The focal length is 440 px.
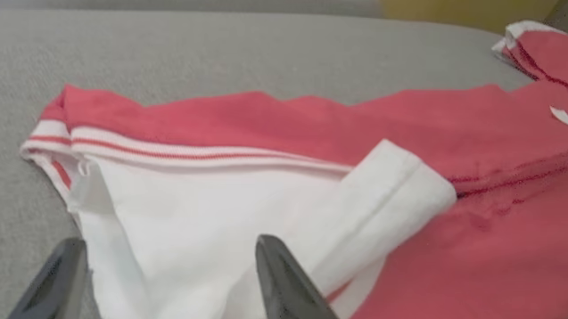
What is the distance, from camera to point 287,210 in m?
0.174

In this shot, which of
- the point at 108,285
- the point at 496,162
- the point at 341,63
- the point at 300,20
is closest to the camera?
the point at 108,285

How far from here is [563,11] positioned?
91.6 cm

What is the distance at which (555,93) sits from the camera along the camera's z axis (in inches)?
16.79

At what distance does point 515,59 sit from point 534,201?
278 millimetres

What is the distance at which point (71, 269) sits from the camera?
0.082 m

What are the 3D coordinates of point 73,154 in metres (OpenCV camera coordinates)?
(-0.085, -0.003, 0.167)

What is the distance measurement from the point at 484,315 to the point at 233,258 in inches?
4.18

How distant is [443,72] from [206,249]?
0.330 meters

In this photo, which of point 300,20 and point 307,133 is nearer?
point 307,133

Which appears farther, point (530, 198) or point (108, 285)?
point (530, 198)

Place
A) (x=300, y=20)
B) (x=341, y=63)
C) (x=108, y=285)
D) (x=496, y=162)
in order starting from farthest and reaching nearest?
(x=300, y=20), (x=341, y=63), (x=496, y=162), (x=108, y=285)

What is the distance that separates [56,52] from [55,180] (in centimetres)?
12.0

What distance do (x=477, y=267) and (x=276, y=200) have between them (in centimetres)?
9.5

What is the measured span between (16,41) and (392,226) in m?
0.239

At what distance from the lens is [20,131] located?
18.3cm

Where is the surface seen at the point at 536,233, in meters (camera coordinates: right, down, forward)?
(0.122, 0.038, 0.246)

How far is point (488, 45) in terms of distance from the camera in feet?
1.838

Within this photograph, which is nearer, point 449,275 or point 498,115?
point 449,275

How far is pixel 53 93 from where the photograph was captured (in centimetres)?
21.4

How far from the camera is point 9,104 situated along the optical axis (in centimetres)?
19.6

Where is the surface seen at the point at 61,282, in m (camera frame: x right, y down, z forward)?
(-0.044, 0.024, 0.077)

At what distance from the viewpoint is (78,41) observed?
270mm
